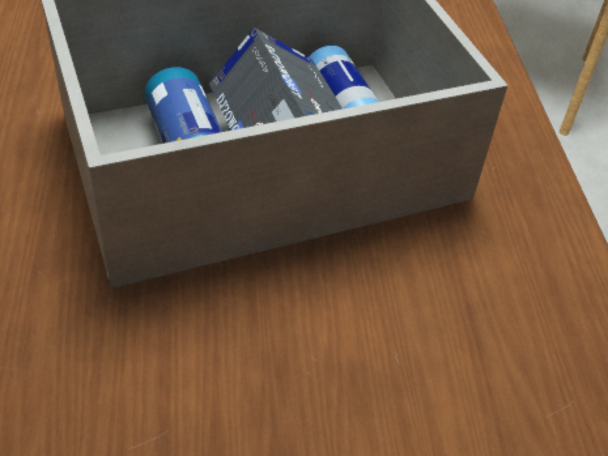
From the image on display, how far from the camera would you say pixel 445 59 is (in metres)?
0.640

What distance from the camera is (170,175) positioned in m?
0.524

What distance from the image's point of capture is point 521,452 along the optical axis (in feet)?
1.688

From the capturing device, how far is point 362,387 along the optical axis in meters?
0.541

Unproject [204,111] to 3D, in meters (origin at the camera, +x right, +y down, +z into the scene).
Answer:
(-0.080, -0.094, 0.647)

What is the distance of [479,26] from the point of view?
0.842m

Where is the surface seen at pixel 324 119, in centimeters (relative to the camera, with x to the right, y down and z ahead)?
(1.4, -7.3, 53.9)

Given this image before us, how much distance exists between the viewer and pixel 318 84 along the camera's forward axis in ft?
2.153

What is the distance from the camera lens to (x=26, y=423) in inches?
20.10

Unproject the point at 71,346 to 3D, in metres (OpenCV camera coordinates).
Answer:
(-0.156, 0.079, 0.549)

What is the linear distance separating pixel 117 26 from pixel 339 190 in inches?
9.02

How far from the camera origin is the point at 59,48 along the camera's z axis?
572 millimetres

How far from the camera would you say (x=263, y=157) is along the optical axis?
542mm

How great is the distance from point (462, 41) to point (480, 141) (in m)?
0.079
